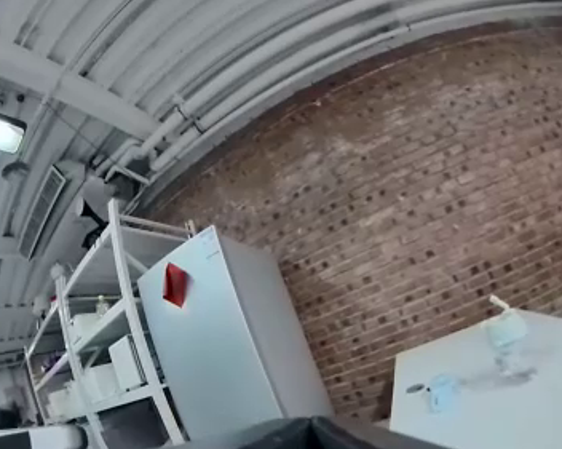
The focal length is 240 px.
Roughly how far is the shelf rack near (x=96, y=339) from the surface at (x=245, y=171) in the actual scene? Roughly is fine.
Roughly 148 cm in a straight line.
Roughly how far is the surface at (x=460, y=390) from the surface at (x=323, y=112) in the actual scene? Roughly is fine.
Roughly 171 cm in a straight line.
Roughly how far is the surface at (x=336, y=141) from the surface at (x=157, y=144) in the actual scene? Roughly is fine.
Roughly 132 cm in a straight line.
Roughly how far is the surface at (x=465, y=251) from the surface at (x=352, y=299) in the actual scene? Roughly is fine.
Roughly 68 cm in a straight line.
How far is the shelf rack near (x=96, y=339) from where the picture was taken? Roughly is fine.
Roughly 124 cm.
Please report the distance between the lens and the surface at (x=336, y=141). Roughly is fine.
Roughly 155 cm.
